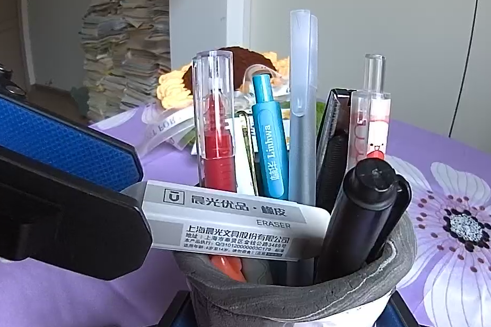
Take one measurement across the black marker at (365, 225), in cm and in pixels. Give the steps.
Actual size ≈ 1.3 cm
Opposite edges: (331, 214), (389, 234)
Apparent size = √((389 − 331)² + (234 − 214)²) = 61 px
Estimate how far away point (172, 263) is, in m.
0.205
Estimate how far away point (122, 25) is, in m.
1.026
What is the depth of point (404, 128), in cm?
42.9
